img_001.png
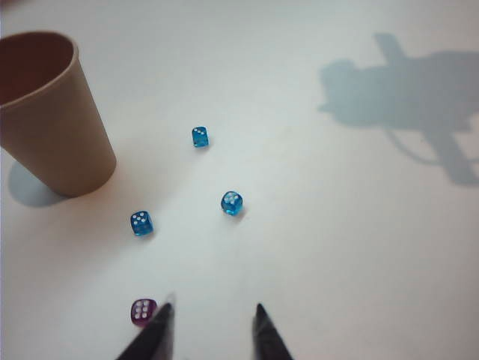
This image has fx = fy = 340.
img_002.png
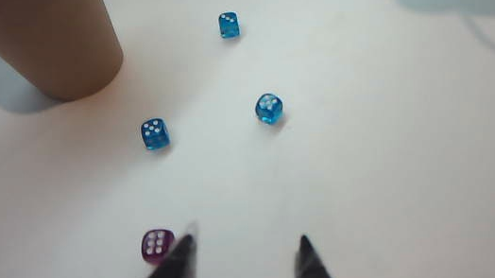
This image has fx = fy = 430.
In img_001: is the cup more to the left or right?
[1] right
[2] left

[2] left

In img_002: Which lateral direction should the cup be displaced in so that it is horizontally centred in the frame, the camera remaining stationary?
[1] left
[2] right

[2] right

